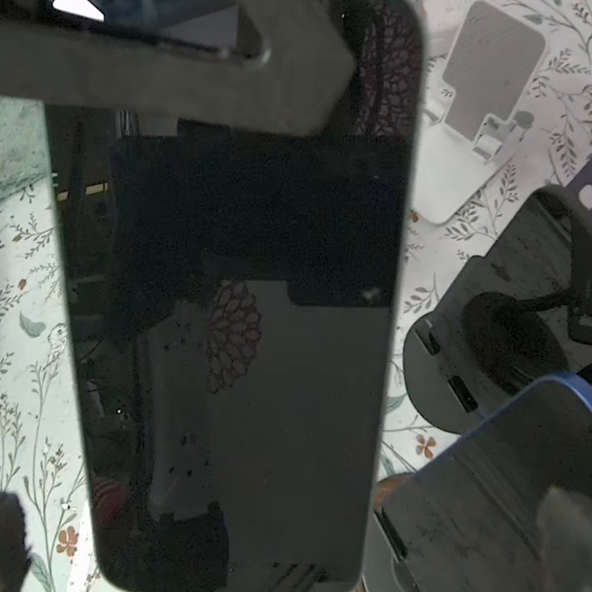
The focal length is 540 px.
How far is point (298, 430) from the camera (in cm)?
12.6
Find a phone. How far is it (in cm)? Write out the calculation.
Position in the image: (234, 237)
Opposite edges: (67, 280), (394, 290)
Span in pixels = sqrt((394 - 67)^2 + (290 - 280)^2) = 327 px
Real span: about 6.9 cm
Distance = focal length * real span / span in pixels = 540 * 6.9 / 327 = 11.4 cm
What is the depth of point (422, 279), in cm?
42.0
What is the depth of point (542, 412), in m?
0.213
